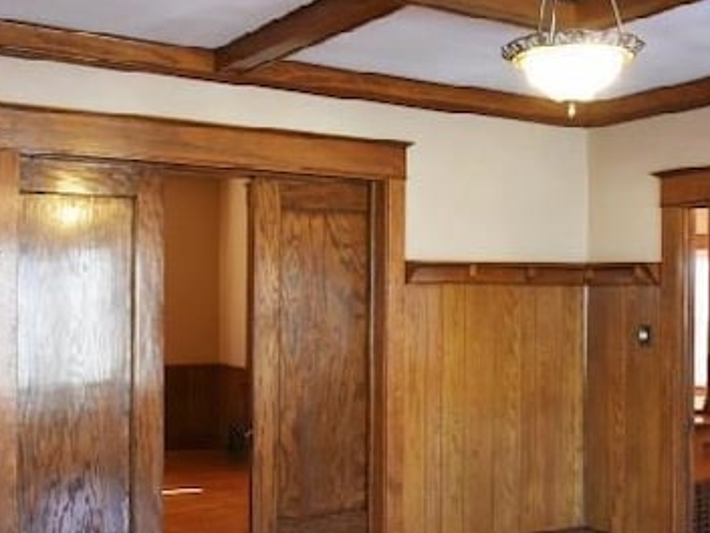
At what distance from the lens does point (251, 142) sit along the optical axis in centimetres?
474

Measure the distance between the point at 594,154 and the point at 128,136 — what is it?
9.04 ft

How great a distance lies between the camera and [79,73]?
170 inches

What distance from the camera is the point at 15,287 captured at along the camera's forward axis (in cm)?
416

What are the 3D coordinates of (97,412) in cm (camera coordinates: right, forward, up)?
(-115, 445, -66)

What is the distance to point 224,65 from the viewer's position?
4.44 metres

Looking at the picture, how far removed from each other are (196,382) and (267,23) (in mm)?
6088

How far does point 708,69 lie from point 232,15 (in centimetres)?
231

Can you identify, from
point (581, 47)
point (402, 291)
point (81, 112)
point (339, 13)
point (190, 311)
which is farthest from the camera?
point (190, 311)

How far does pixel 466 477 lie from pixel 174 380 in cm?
484

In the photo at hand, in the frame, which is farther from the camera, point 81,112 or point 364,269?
point 364,269

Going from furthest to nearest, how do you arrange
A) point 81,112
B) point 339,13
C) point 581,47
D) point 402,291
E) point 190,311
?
point 190,311
point 402,291
point 81,112
point 339,13
point 581,47

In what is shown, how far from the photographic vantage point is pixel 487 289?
5400mm

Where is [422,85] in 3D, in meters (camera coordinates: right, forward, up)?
(0.35, 5.08, 0.92)

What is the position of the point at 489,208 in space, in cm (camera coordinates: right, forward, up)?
(74, 545, 32)

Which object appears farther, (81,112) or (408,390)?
(408,390)

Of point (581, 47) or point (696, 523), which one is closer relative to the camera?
point (581, 47)

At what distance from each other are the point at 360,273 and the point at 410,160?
649mm

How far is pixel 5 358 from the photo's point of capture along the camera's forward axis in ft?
13.5

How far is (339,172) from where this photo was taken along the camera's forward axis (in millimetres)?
4975

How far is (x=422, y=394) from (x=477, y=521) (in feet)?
2.60

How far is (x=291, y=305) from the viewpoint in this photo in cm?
495

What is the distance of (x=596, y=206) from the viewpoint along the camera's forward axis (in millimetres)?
5747
